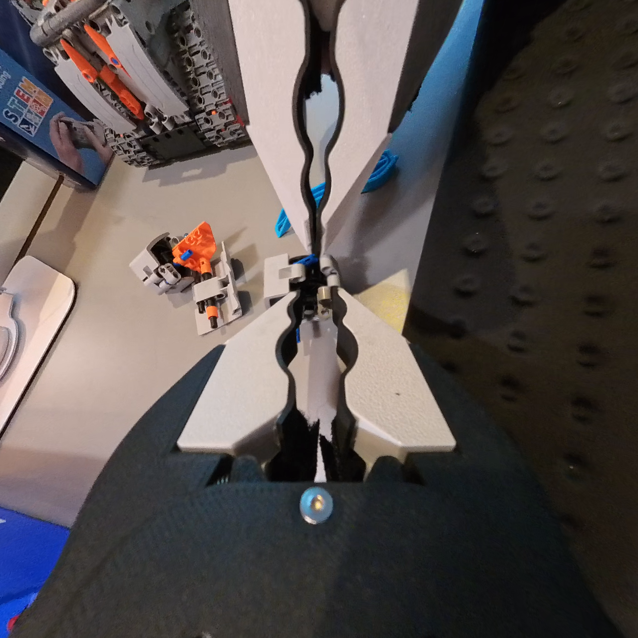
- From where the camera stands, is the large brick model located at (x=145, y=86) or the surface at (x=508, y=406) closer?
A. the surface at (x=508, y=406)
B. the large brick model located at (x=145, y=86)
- A.
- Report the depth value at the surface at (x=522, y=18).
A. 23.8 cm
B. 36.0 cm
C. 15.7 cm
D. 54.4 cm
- C.
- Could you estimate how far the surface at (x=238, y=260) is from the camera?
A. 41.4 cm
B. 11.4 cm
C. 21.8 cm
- C.
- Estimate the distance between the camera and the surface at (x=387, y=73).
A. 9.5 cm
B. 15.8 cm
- A.
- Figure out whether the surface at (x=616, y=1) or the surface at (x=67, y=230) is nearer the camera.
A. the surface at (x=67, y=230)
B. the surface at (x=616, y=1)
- B.
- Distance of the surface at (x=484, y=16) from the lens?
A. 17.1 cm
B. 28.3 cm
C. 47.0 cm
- A.
